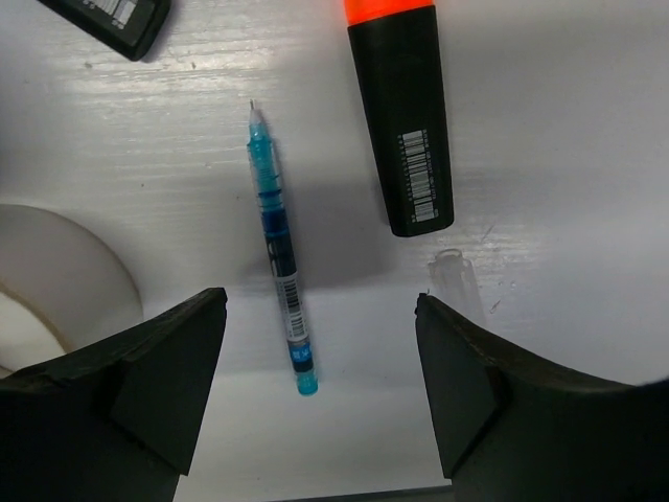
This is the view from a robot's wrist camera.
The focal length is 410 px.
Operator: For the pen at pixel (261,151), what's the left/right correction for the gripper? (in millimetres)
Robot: left by 19 mm
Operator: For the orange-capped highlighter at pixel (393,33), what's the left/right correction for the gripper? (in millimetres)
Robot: right by 23 mm
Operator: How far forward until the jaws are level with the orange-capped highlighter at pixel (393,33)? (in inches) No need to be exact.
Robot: 2 in
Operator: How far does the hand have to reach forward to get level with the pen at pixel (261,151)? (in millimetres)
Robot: 35 mm
